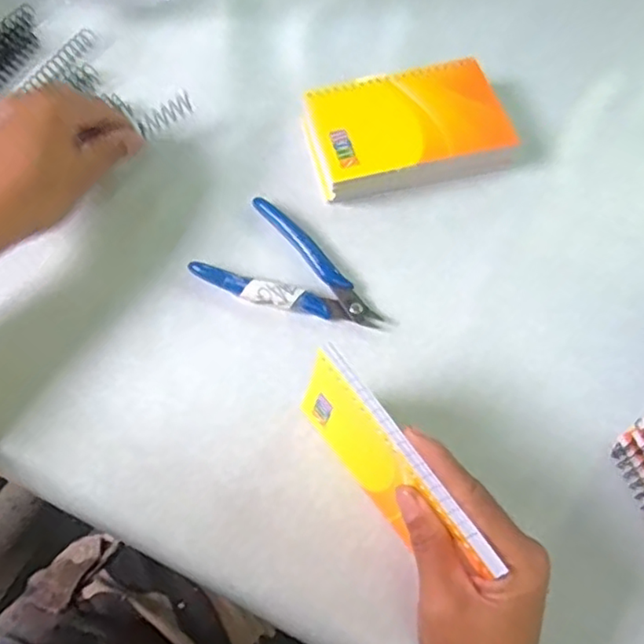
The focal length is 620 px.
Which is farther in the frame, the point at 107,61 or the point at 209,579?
the point at 107,61

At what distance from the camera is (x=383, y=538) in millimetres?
345

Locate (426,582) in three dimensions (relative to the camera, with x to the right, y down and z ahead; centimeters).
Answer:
(4.8, 11.9, 28.3)

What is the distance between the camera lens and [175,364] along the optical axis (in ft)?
1.261

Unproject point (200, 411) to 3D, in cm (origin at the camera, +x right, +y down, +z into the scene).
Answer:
(-7.3, 5.4, 37.3)

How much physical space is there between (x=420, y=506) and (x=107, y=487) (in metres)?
0.181

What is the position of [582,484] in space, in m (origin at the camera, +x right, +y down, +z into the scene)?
(0.150, 0.093, 0.356)

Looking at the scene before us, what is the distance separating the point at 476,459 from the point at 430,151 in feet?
0.667

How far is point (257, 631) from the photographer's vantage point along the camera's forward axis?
45.1 cm

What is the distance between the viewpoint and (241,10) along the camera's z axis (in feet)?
1.653

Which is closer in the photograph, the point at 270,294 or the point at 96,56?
the point at 270,294

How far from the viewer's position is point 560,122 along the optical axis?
0.472m

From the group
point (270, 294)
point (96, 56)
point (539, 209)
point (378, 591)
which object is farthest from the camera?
point (96, 56)

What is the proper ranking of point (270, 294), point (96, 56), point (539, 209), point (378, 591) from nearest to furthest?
point (378, 591)
point (270, 294)
point (539, 209)
point (96, 56)

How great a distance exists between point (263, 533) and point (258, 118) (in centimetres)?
29.5

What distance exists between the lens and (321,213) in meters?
0.426

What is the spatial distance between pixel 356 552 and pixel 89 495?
0.155 metres

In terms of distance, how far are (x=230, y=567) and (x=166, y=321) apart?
0.154m

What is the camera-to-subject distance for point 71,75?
462 millimetres

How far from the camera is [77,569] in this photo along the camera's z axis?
457 millimetres

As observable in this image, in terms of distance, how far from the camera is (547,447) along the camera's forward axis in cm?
36.5

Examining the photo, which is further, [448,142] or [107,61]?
[107,61]

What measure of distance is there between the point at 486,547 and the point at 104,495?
21.3cm
